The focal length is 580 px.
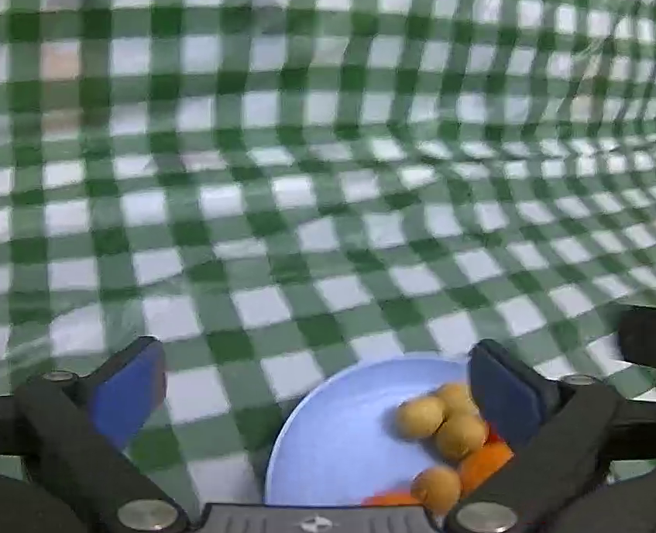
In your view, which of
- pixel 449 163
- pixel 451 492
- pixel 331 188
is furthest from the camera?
pixel 449 163

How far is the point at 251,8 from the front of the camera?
458 millimetres

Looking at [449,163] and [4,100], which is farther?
[449,163]

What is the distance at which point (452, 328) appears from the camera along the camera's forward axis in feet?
1.303

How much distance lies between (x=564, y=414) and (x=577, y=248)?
1.520 ft

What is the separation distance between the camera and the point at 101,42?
0.418 meters

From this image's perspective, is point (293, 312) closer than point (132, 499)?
No

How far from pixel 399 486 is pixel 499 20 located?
19.15 inches

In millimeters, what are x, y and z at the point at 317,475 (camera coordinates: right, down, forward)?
(-5, 110, 290)

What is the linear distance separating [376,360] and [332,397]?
3.5cm

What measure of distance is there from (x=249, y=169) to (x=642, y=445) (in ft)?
1.405

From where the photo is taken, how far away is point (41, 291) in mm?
342

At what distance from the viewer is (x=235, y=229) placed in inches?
17.01

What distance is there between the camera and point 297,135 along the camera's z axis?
1.766ft

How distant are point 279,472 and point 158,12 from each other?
14.35 inches

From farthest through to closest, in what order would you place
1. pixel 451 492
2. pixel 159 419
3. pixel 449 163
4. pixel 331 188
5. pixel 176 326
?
1. pixel 449 163
2. pixel 331 188
3. pixel 176 326
4. pixel 159 419
5. pixel 451 492

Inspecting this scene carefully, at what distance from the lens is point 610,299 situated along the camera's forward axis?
448 mm

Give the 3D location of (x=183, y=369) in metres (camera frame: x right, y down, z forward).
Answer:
(-0.084, 0.061, 0.327)

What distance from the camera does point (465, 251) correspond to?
46.6cm

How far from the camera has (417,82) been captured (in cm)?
56.5

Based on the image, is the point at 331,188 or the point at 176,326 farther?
the point at 331,188

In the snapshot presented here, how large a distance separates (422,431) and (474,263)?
0.602 feet

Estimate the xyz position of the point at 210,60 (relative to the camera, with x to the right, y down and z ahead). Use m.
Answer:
(-0.101, -0.175, 0.464)
